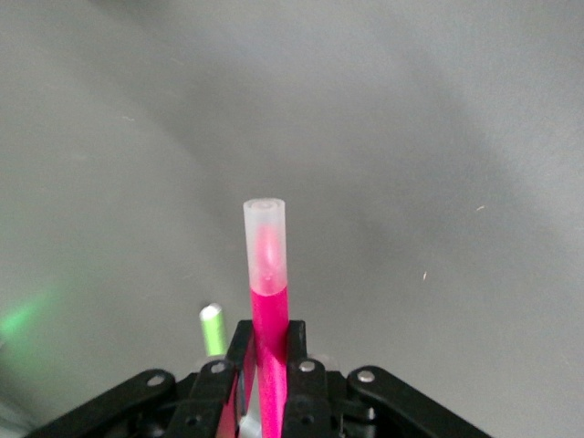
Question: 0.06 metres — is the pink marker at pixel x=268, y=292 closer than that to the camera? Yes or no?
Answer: no

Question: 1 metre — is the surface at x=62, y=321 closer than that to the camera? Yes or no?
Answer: yes

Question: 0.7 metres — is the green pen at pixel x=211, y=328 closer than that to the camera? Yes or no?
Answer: yes

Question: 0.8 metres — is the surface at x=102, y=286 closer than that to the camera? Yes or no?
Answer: yes

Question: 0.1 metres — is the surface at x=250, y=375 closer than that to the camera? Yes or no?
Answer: no

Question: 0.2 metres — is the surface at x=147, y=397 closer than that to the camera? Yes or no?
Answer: yes

